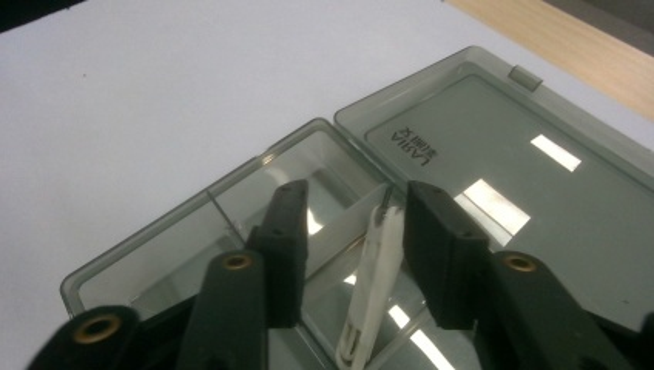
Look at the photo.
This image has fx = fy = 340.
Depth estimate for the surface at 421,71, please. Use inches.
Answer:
Close to 8.1 inches.
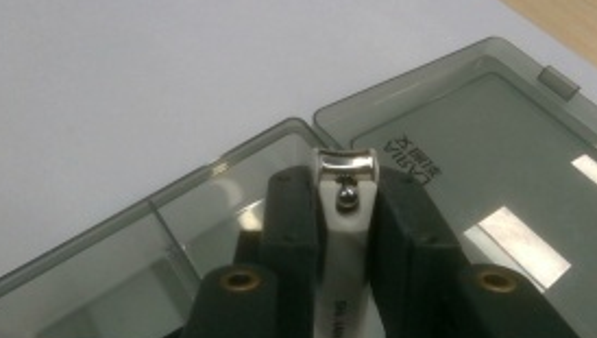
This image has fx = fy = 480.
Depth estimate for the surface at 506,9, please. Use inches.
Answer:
Close to 11.4 inches.
